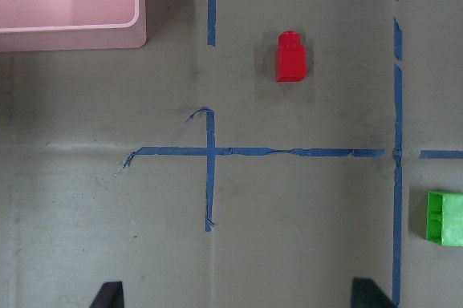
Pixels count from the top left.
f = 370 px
So is the red block at [289, 58] left of the fingers, or right of them?
Right

For the box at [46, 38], give the up-or-down offset from the gripper's boresight in the wrist image.
155 mm up

How far should you strafe to line up with the box?
188 mm to the left

What left-right shift would put the TCP in line with the green block at [445, 218]?
269 mm to the right

How far in front of the tool tip does the green block at [445, 218] sit along the tool axis, ignoring sideways offset?
277 mm

